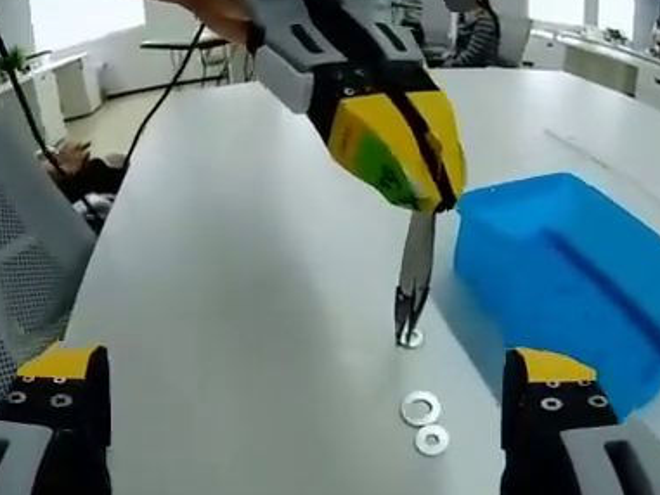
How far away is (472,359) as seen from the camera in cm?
18.4

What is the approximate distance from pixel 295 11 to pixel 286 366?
178 mm

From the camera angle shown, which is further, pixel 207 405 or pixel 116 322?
pixel 116 322

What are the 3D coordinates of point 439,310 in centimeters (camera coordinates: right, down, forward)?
(6.6, 4.0, 21.4)

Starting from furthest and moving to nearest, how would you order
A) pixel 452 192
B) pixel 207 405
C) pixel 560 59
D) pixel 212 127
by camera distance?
pixel 560 59, pixel 212 127, pixel 207 405, pixel 452 192

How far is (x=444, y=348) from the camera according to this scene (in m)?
0.19

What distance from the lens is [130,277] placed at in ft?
0.78

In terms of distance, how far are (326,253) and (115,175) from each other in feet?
2.45

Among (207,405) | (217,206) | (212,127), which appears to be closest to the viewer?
(207,405)

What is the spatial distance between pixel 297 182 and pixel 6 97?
3402 mm

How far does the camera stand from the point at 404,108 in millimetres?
133

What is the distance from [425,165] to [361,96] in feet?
0.12

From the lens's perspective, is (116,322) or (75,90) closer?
(116,322)

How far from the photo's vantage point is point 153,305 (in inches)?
8.51

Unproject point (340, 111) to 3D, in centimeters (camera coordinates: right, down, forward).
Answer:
(0.4, -4.8, 12.4)

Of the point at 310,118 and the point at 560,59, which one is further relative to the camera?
the point at 560,59

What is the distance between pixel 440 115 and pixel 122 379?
205 millimetres

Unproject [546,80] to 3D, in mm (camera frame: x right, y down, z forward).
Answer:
(588, -416, 775)

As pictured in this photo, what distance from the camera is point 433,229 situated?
0.13 meters

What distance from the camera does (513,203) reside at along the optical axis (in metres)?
0.23

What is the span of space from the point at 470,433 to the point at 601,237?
0.17 metres

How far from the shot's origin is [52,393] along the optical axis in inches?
2.78

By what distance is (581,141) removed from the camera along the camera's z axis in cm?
42.7
